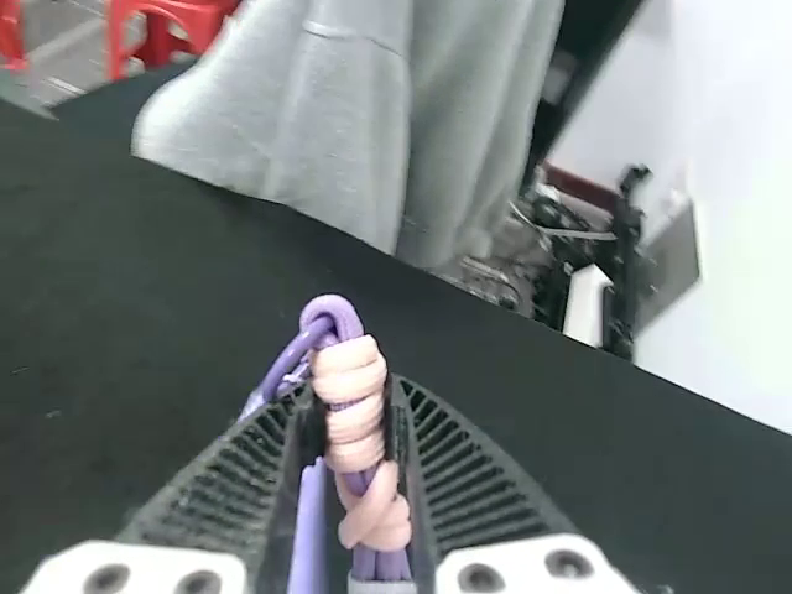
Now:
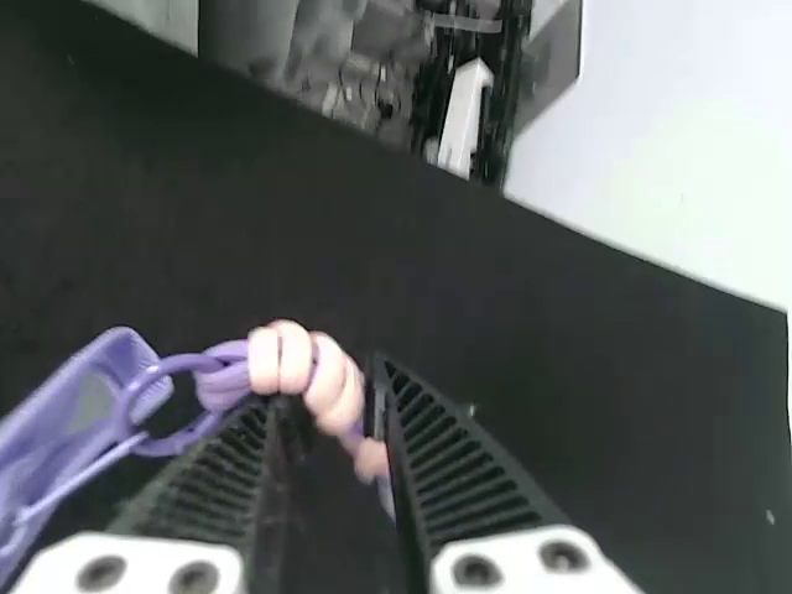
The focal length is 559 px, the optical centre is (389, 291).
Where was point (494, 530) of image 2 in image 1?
on the gripper
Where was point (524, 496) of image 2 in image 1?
on the gripper
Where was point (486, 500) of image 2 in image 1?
on the gripper
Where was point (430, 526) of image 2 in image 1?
on the gripper
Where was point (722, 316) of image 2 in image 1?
out of view
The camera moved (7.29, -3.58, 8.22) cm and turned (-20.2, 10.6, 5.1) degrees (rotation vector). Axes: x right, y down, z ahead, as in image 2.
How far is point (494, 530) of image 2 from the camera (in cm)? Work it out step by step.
Same point in image 1: it moves with the camera, so can't triangulate
Estimated depth: about 8.4 cm
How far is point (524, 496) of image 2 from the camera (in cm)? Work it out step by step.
Same point in image 1: it moves with the camera, so can't triangulate
Estimated depth: about 8.8 cm
